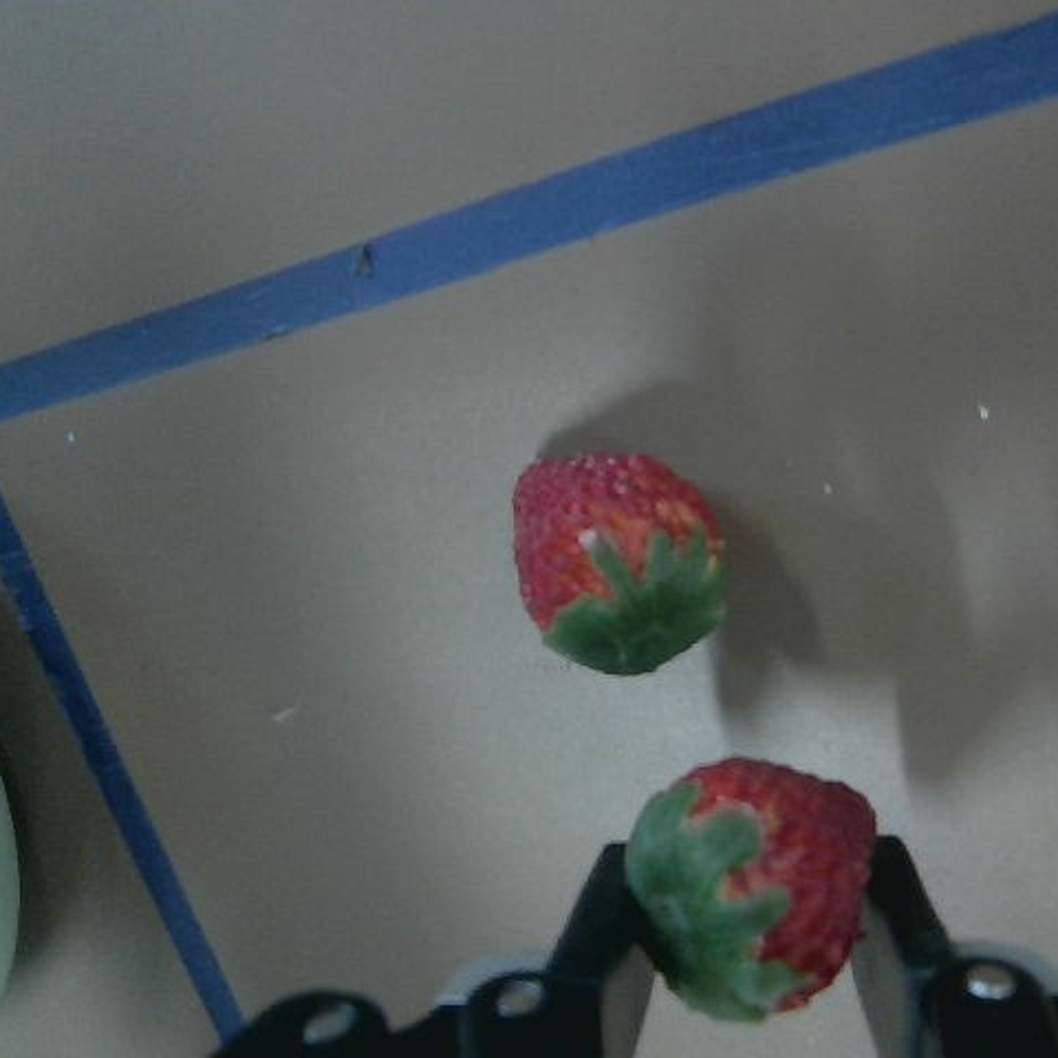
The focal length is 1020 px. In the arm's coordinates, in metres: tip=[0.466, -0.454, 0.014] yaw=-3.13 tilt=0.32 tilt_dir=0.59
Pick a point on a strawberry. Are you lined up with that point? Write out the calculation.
Strawberry: at (748, 854)
Going straight down, the gripper lands at: (767, 831)
Gap right in the picture ≈ 0.007 m
Gap up in the picture ≈ 0.028 m (measured in the arm's xy plane; from this camera angle, the point appears below the landing spot)
Picture right, in the arm's axes = (cos(yaw), sin(yaw)) = (cos(-3.13), sin(-3.13)) = (-1.000, -0.012)
Picture up, in the arm's axes = (-sin(yaw), cos(yaw)) = (0.012, -1.000)
Move = gap right × picture right + gap up × picture up = 0.007 × (-1.000, -0.012) + 0.028 × (0.012, -1.000) = (-0.007, -0.028) m
Target = tip + move = (0.466, -0.454) + (-0.007, -0.028) = (0.459, -0.482) m
Distance to move = √((-0.007)² + (-0.028)²) = 0.029 m
Lined up (within 0.02 m)? 0.029 ≥ 0.02, so no
